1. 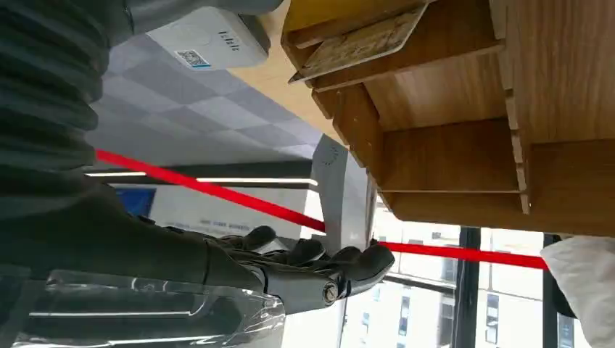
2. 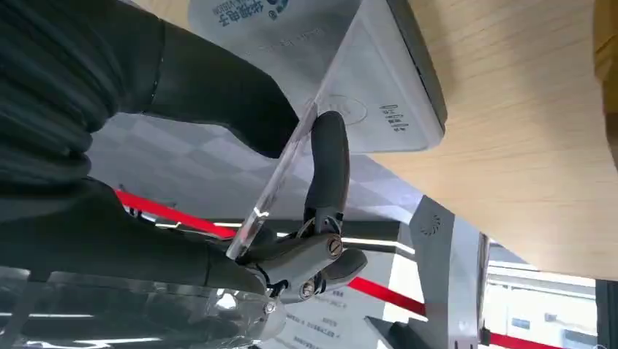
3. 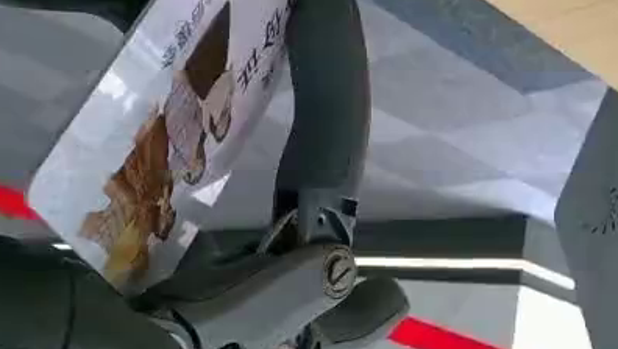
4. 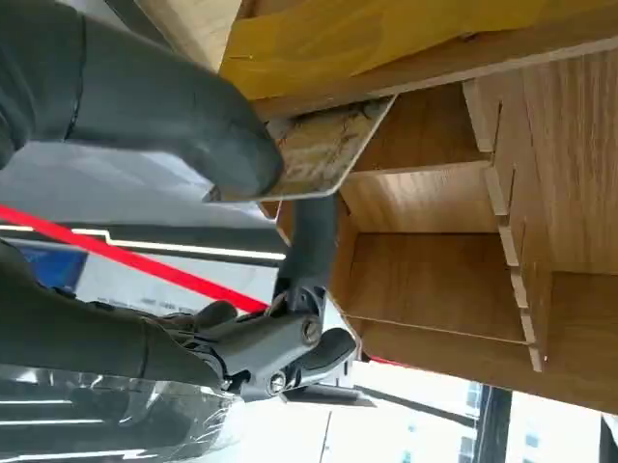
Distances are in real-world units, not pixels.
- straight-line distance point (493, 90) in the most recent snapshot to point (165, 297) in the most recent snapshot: 4.27 m
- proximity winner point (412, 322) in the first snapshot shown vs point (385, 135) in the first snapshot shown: point (385, 135) in the first snapshot shown
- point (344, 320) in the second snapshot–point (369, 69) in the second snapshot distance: 3.43 m
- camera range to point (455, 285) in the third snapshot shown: 3.36 m
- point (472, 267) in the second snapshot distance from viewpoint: 1.20 m
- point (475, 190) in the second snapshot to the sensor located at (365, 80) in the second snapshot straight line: 0.19 m
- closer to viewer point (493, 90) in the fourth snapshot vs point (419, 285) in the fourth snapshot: point (493, 90) in the fourth snapshot
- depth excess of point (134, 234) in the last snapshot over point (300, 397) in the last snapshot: 3.67 m
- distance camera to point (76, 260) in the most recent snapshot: 5.39 m
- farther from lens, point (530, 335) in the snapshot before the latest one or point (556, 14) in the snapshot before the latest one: point (530, 335) in the snapshot before the latest one
